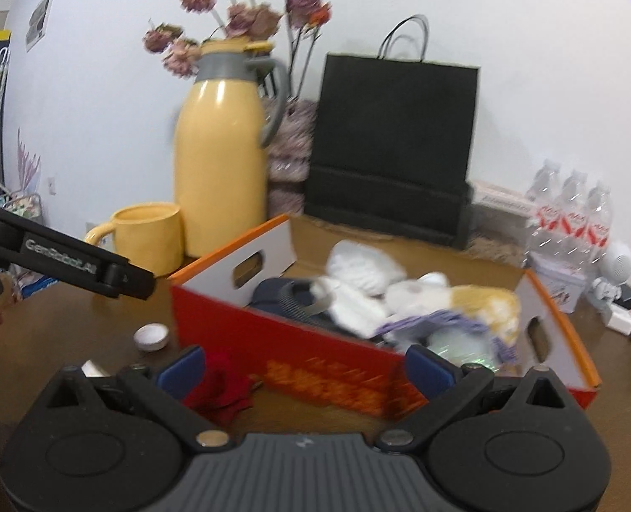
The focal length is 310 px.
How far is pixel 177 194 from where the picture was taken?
407mm

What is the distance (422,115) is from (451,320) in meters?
0.34

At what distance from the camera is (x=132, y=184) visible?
0.83 metres

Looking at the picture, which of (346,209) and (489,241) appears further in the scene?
(346,209)

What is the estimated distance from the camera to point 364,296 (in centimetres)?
30.4

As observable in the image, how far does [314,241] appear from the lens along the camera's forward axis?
0.41m

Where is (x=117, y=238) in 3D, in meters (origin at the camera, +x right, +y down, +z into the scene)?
(-0.245, -0.024, 0.333)

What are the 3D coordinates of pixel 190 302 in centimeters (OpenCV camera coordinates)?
(-9.0, 3.3, 21.1)

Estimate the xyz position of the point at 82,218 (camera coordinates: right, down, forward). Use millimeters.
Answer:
(-941, -164, 1013)

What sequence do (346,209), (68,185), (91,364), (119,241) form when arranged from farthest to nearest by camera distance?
(68,185) > (346,209) > (119,241) > (91,364)

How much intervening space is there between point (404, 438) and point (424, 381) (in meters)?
0.06

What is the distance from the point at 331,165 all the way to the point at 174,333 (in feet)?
1.16

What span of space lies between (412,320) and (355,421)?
0.278ft

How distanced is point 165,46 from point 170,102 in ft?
0.79

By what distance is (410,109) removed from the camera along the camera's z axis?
420 millimetres

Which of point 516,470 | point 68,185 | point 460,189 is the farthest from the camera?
point 68,185

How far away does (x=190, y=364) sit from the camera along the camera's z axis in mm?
105

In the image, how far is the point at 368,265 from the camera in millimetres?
317

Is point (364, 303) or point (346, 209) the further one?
point (346, 209)

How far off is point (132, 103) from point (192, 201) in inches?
25.33

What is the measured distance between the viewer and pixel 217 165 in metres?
0.38

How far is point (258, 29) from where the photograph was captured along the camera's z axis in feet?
1.23

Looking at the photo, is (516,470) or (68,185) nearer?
(516,470)
